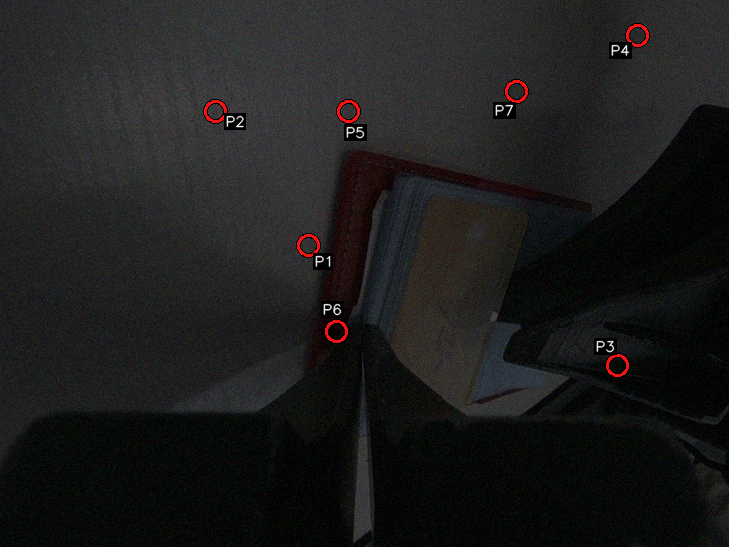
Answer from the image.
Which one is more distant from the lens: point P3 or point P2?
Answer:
Between point P2 and point P3, the one that lies farther from the camera is point P3.
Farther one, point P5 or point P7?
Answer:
Of the two, point P5 and point P7, the farther is point P7.
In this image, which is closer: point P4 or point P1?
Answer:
Of point P4 and point P1, nearest the camera position is point P1.
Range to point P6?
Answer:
The z-distance from the camera to point P6 is 14.5 centimeters.
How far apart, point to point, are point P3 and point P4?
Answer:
As the crow flies, point P3 to point P4 is 16.8 centimeters.
